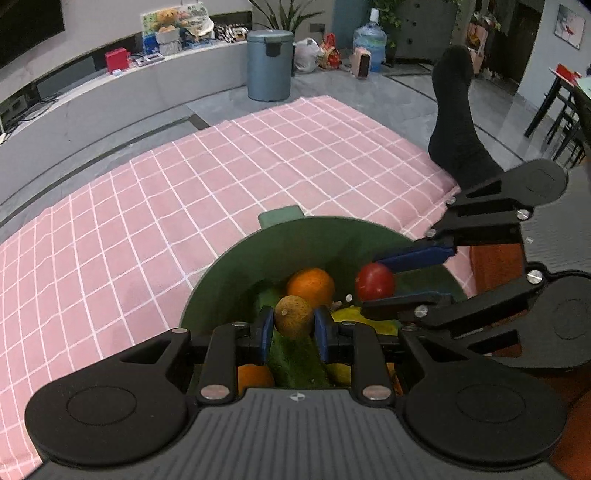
the spot at pixel (383, 69) to the spot at pixel (202, 132) depth separation (millimetres)	1536
farther of the spot at pixel (90, 157) and the spot at pixel (303, 85)	spot at pixel (303, 85)
nearest to cam (the spot at pixel (521, 181)|the spot at pixel (252, 159))	spot at pixel (521, 181)
depth at the spot at pixel (306, 276) (millimetres)	200
spatial distance the spot at pixel (90, 157) to the spot at pixel (306, 276) (millimetres)	1440
